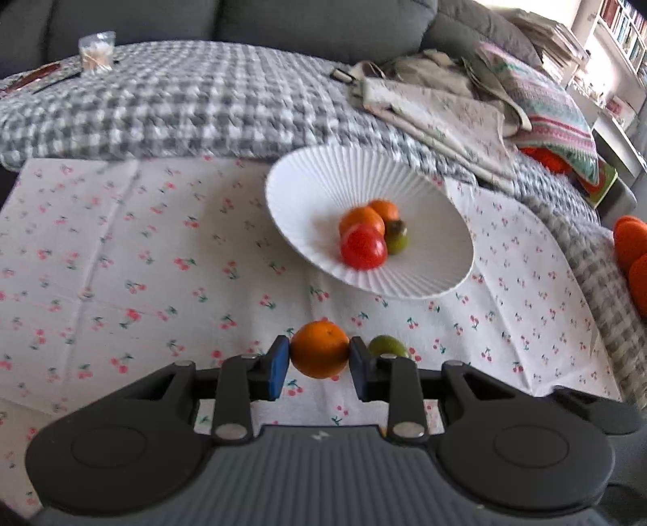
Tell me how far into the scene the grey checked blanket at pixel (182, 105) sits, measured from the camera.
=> 30.0 cm
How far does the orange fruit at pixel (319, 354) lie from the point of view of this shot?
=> 13.5 cm
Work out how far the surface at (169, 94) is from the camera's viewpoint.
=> 29.7 cm
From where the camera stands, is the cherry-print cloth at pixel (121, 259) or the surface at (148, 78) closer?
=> the cherry-print cloth at pixel (121, 259)
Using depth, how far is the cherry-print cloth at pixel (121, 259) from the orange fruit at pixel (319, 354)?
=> 19.5 cm
